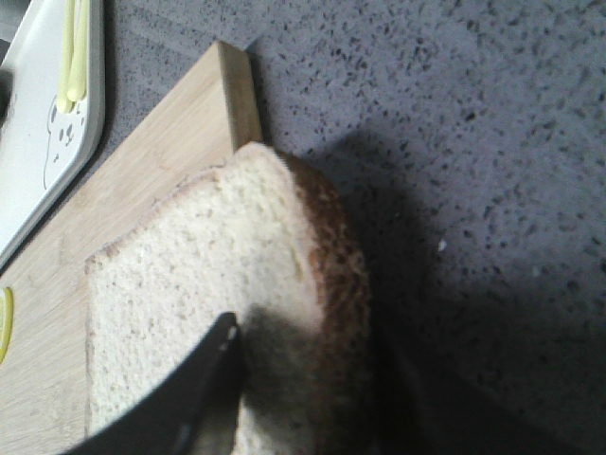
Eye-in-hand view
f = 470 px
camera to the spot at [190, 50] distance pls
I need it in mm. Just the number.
248
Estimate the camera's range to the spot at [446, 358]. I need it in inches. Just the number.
4.7
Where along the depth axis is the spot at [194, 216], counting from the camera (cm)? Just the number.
15.2
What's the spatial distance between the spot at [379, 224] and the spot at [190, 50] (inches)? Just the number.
6.4
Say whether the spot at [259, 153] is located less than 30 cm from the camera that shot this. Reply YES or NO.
YES
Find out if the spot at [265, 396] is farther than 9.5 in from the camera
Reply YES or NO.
NO
